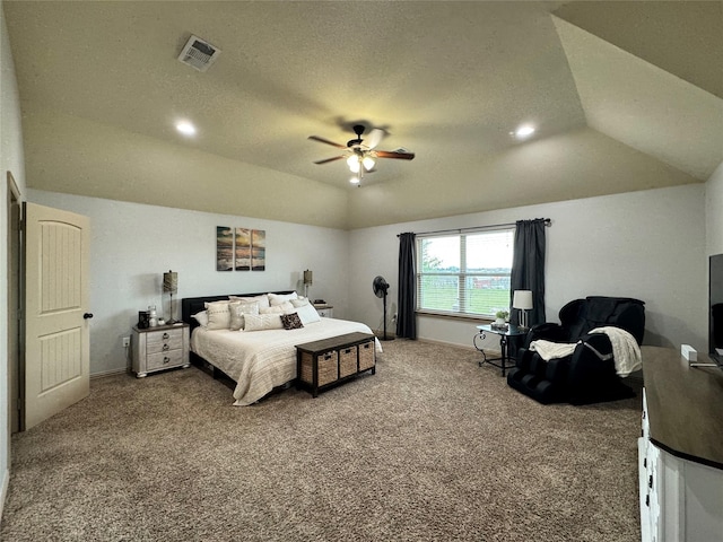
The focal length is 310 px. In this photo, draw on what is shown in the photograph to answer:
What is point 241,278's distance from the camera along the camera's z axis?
543 centimetres

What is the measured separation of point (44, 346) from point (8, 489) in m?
1.38

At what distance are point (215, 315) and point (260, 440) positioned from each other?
2374 millimetres

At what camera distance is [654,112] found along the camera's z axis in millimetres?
2357

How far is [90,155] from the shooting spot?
3.42 meters

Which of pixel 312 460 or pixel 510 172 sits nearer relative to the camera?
pixel 312 460

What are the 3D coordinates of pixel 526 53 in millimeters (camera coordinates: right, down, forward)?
(1124, -1477, 2076)

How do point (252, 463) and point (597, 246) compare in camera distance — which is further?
point (597, 246)

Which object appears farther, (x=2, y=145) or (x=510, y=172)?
(x=510, y=172)

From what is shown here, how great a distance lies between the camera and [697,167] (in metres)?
3.05

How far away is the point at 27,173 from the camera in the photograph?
11.3ft

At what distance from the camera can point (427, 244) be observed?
602 centimetres

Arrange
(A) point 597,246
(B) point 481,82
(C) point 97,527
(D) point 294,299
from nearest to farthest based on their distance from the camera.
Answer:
(C) point 97,527
(B) point 481,82
(A) point 597,246
(D) point 294,299

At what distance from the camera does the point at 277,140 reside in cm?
352

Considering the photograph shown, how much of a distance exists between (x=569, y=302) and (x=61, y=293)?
596cm

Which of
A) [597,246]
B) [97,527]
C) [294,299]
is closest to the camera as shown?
[97,527]

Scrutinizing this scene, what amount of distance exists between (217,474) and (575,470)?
2464 millimetres

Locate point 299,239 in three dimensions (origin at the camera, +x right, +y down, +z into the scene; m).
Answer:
(-1.27, -0.64, 6.30)

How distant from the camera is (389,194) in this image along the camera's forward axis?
18.3ft

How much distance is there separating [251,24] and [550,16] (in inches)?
68.4

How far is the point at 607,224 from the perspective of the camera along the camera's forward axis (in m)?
4.01

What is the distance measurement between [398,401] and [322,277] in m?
3.90

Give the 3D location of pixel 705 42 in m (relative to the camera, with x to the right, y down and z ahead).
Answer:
(1.67, -1.11, 1.49)
